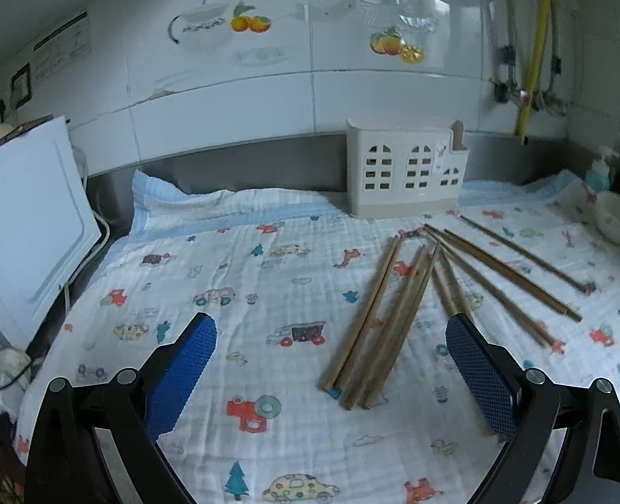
(1) I need the depth offset of the spot at 274,78 relative to the spot at 513,348, please. (Unit: metres)
Solution: About 0.184 m.
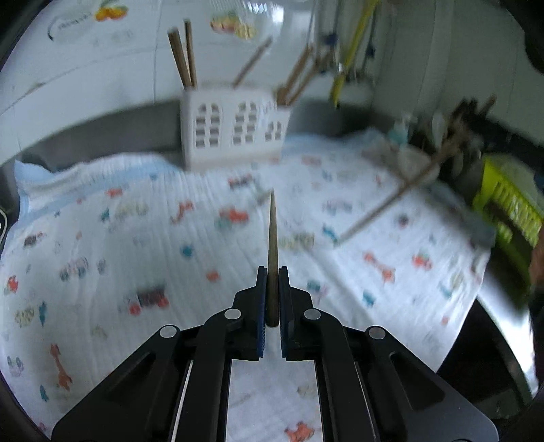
(2) I need the depth offset of the spot at 297,230 relative to the spot at 273,379, please. (Unit: metres)
Solution: About 0.129 m.
